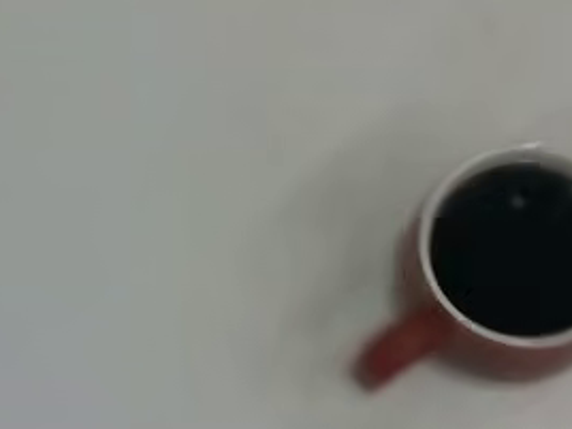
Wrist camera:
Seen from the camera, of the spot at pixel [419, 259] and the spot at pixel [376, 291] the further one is the spot at pixel [376, 291].
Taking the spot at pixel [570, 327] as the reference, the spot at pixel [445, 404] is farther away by 7.8 cm.
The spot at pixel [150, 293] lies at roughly 61.6 cm from the camera.
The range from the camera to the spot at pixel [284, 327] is 60.7 cm.
